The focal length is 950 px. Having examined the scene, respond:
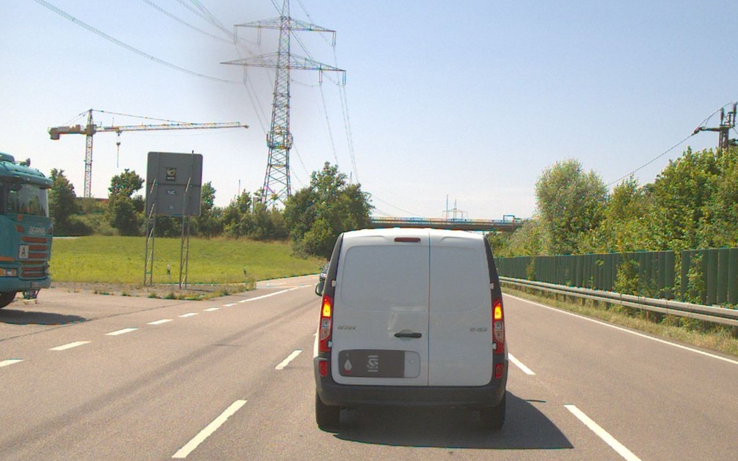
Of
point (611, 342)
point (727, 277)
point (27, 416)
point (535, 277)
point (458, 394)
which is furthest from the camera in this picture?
point (535, 277)

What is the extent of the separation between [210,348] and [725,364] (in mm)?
8525

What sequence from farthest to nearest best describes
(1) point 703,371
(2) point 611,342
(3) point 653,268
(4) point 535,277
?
(4) point 535,277
(3) point 653,268
(2) point 611,342
(1) point 703,371

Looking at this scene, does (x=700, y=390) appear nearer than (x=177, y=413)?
No

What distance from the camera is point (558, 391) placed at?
36.8 ft

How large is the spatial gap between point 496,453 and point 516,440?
1.77 feet

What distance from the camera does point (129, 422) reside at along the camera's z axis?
348 inches

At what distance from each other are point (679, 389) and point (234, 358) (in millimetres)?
6756

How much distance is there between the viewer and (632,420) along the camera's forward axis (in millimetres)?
9123

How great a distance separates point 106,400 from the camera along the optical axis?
33.9 feet

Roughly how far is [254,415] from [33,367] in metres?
5.04

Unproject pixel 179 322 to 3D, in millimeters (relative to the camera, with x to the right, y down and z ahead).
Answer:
(-4381, 2044, 22355)

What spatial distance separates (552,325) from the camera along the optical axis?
23.9 meters

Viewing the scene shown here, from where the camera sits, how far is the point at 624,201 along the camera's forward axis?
45754 millimetres

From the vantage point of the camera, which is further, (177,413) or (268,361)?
(268,361)

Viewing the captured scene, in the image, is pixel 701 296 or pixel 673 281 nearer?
pixel 701 296

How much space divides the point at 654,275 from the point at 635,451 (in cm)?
1888

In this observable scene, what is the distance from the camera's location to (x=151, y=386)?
11341 millimetres

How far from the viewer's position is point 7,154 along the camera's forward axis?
22438 mm

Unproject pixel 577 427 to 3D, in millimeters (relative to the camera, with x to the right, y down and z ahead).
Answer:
(1935, 1746, 8694)

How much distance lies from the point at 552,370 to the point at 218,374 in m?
4.71

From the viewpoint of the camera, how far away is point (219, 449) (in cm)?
762

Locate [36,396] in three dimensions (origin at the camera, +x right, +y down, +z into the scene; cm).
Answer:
(-365, 174, 1066)
